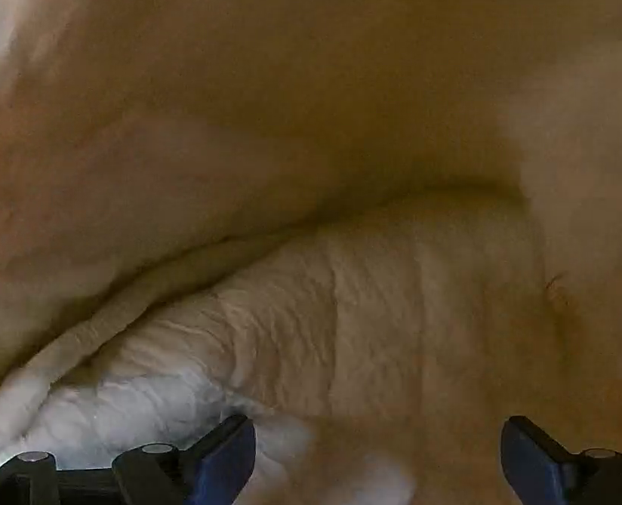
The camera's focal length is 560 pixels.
Q1. What's the distance from my viewpoint to the surface at (x=537, y=459) in inches? Reply in plain English.
A1. The depth is 4.1 inches.

Q2. Which sits in front relative to the camera, the surface at (x=37, y=494) or the surface at (x=170, y=462)? Reply in plain English.
A2. The closer one is the surface at (x=37, y=494).

Q3. What's the range from the camera to the surface at (x=127, y=486) in inches? Reply in plain English.
A3. Maybe 3.4 inches.

Q4. How far from the surface at (x=37, y=494) is the surface at (x=552, y=473) in inches? Reply in plain English.
A4. ~3.6 inches

Q5. Estimate the real-world distance between the surface at (x=537, y=459) and the surface at (x=170, y=462). Measure in inches. Reply in plain English.
A5. They're about 2.9 inches apart.

